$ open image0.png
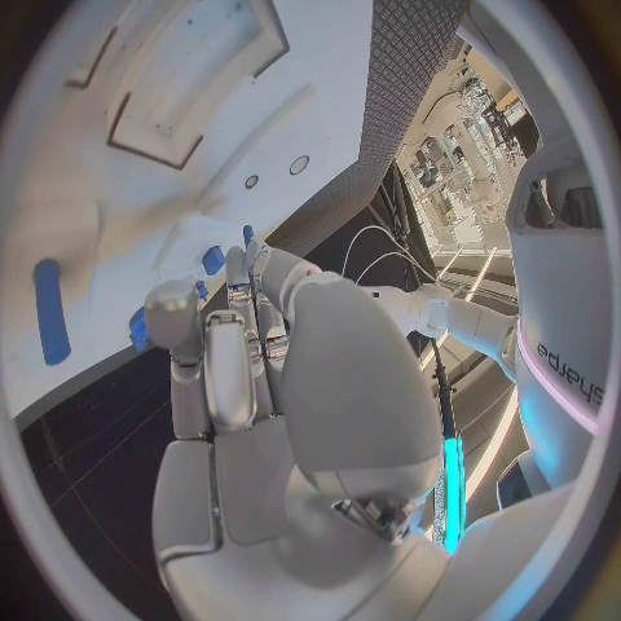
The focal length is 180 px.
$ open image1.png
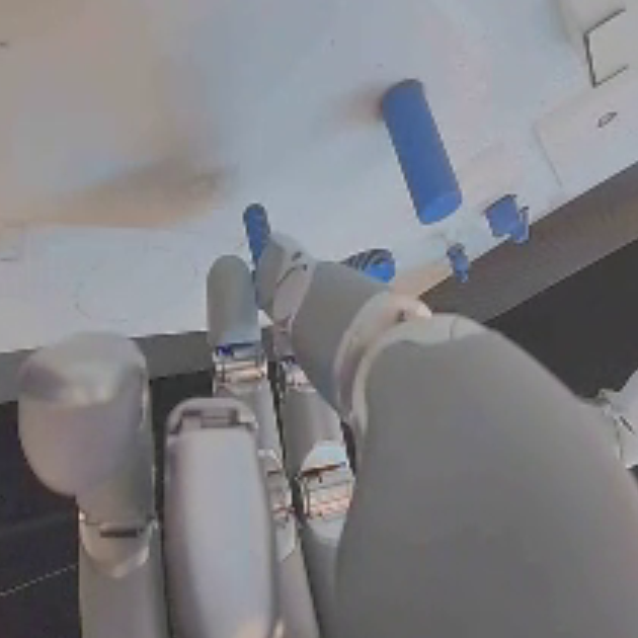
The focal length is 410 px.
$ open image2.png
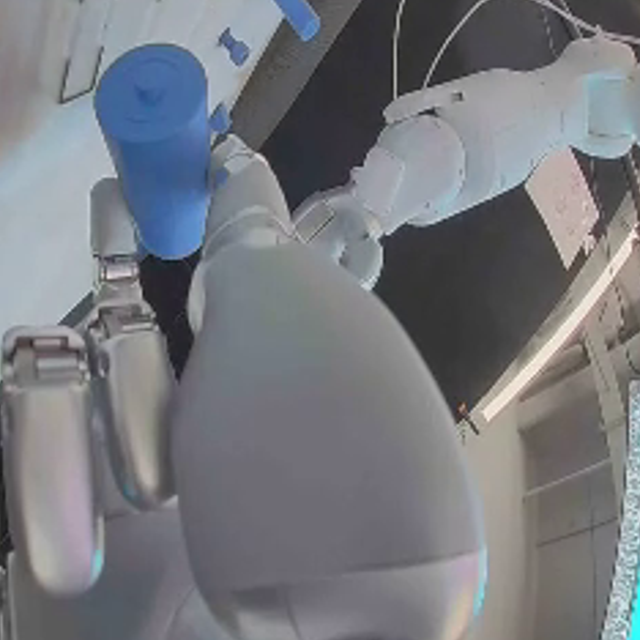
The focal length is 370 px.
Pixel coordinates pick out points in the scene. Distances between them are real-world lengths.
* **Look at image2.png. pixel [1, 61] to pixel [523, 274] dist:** 132 centimetres
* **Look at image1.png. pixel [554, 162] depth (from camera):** 23 centimetres
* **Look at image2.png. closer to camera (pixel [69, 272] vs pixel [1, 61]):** pixel [1, 61]
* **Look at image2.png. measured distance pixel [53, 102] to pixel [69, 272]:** 18 centimetres
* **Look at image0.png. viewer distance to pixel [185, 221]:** 11 centimetres
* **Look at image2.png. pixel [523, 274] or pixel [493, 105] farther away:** pixel [523, 274]
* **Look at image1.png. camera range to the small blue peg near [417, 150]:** 13 centimetres
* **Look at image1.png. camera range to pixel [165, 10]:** 9 centimetres
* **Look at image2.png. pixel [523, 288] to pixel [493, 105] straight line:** 93 centimetres
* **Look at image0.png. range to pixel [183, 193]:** 9 centimetres
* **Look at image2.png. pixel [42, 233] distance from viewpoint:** 17 centimetres
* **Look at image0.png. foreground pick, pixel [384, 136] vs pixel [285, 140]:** pixel [285, 140]
